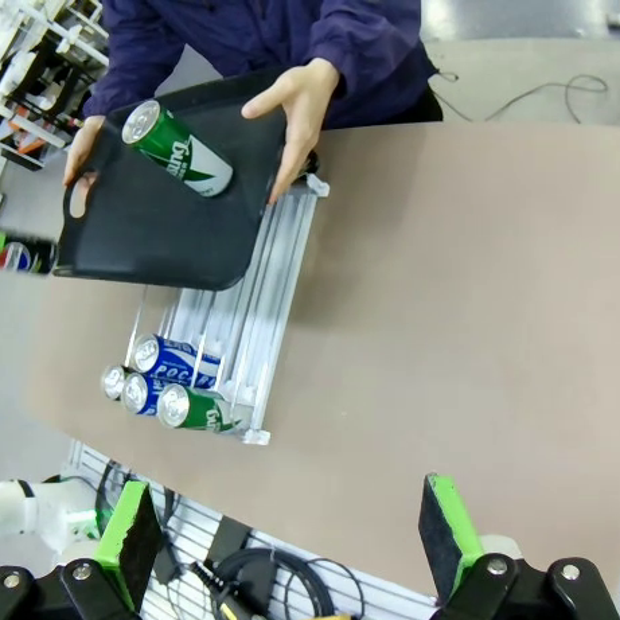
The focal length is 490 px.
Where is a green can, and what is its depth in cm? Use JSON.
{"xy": [188, 409], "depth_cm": 54.8}
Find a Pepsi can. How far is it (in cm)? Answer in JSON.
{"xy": [141, 390], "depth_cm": 59.0}
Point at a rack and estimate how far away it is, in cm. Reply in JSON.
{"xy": [237, 323], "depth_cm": 71.1}
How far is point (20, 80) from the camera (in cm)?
214.2
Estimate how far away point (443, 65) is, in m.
1.64
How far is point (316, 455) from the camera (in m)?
0.61
